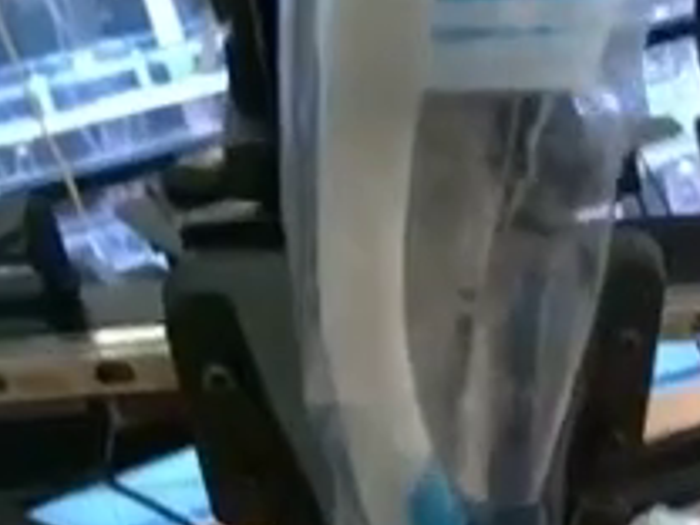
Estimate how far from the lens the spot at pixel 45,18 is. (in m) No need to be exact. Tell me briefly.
Roughly 3.5 m.
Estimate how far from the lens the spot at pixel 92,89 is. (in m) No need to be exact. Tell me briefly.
Roughly 3.5 m.
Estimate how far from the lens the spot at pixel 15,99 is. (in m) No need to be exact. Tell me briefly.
Roughly 3.5 m.
